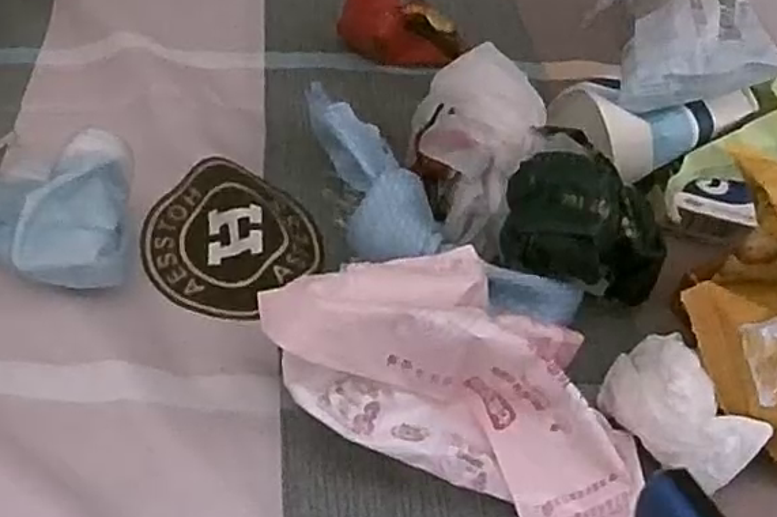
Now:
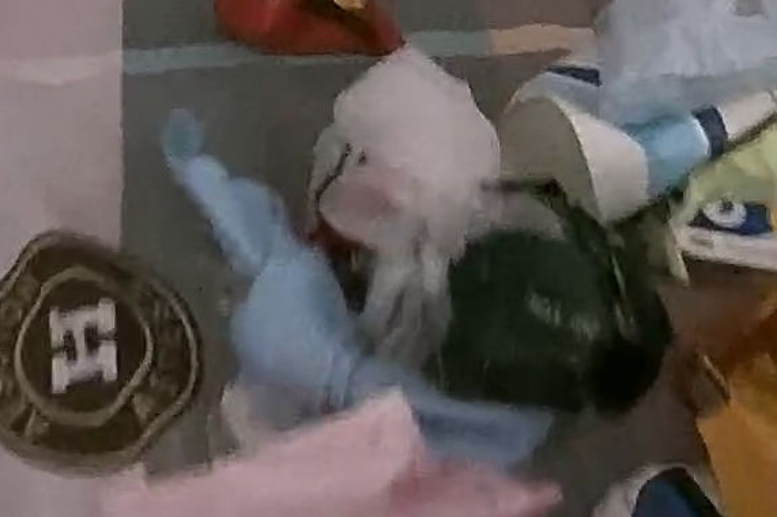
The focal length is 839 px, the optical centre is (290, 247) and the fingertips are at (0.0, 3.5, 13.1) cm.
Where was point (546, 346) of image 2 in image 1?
[574, 224]
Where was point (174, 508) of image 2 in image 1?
[309, 296]
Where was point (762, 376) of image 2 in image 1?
[731, 271]
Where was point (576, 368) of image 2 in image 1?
[595, 241]
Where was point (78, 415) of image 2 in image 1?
[227, 282]
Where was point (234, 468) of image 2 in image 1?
[354, 276]
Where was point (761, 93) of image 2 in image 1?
[738, 93]
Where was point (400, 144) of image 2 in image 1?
[478, 104]
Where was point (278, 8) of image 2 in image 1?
[389, 25]
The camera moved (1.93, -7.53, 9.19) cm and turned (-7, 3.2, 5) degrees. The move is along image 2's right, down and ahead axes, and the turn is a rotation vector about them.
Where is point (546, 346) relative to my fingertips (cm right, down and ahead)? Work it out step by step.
Same point in image 1: (574, 224)
Lens distortion: small
Without the rotation = (574, 224) rotated by (7, -3.2, -5) degrees = (518, 99)
Parallax in y = 99 - 346 = -247 px
Pixels from centre = 99 - 247 = -148 px
Depth = (focal length * move down - pixels from centre * move ahead) / parallax = (839 * (-7.53) - (-148) * 9.19) / (-247) = (-6317.67 - (-1360.12)) / (-247) = -4957.55 / (-247) = 20.1 cm
Right of the camera ≈ 6.4 cm
Down from the camera ≈ 2.5 cm
Offset = (right, down, depth) - fingertips = (6.4, 2.5, 20.1) - (0.0, 3.5, 13.1) = (6.4, -1.0, 7.0) cm
Is that point where the fingertips would close? no
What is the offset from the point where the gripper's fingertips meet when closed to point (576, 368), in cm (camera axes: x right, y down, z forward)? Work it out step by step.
Same point in image 1: (595, 241)
Lens distortion: small
Without the rotation = (595, 241) rotated by (7, -3.2, -5) degrees = (540, 115)
Parallax in y = 115 - 368 = -253 px
Pixels from centre = 115 - 247 = -132 px
Depth = (focal length * move down - pixels from centre * move ahead) / parallax = (839 * (-7.53) - (-132) * 9.19) / (-253) = (-6317.67 - (-1213.08)) / (-253) = -5104.59 / (-253) = 20.2 cm
Right of the camera ≈ 7.2 cm
Down from the camera ≈ 3.1 cm
Offset = (right, down, depth) - fingertips = (7.2, 3.1, 20.2) - (0.0, 3.5, 13.1) = (7.2, -0.4, 7.1) cm
Is that point where the fingertips would close? no
